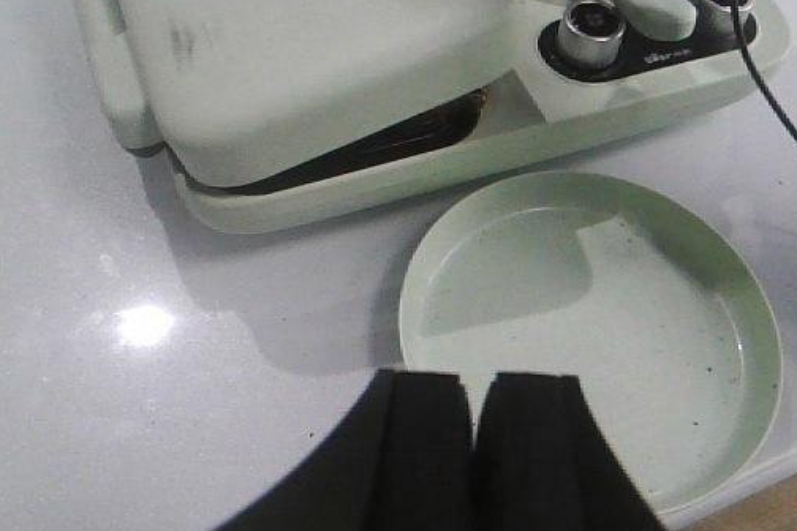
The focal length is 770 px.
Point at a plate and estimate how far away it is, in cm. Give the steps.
Location: (557, 272)
Edges: (432, 226), (774, 418)
Span in pixels = √((774 − 432)² + (418 − 226)²) = 392 px
Physical span ≈ 18.7 cm
Depth = focal length × physical span ÷ span in pixels = 770 × 18.7 ÷ 392 = 36.7 cm
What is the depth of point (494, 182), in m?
0.430
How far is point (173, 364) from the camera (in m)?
0.360
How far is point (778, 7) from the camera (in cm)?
46.0
